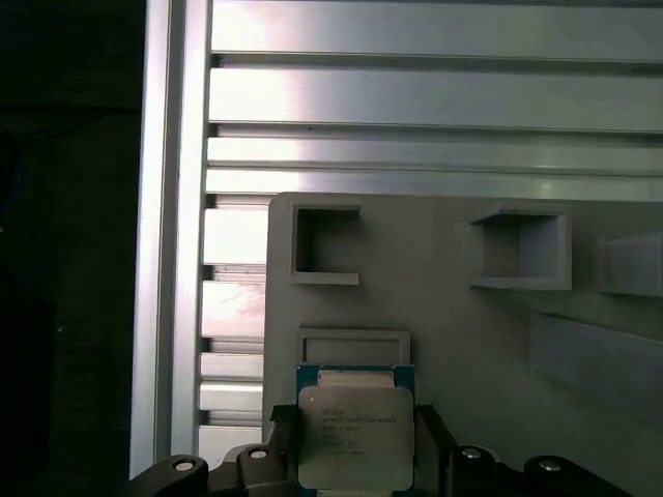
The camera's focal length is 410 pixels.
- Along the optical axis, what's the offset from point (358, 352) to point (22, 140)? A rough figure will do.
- 30in
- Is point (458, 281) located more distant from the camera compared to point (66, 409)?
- nope
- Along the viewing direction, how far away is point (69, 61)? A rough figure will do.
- 42in
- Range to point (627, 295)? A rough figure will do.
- 9in
